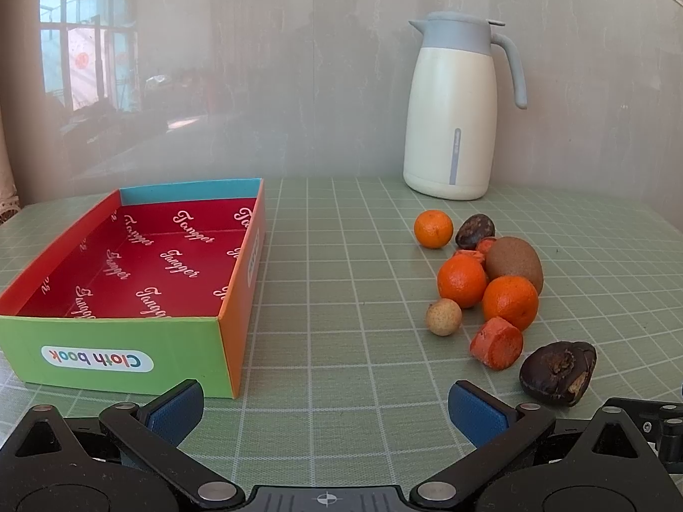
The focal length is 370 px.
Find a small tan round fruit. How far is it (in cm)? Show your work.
Pixel: (443, 317)
Edges: (443, 298), (443, 336)
Apparent size = 336 - 298 = 38 px
True size ≈ 2.6 cm
Distance from the camera = focal length × true size / apparent size = 370 × 2.6 / 38 = 25.3 cm
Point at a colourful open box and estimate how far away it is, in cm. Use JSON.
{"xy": [177, 338], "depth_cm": 17.2}
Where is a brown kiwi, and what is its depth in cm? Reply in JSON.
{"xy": [514, 265], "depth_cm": 26.5}
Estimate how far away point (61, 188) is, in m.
0.571
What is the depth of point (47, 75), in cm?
45.1
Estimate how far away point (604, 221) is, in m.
0.463
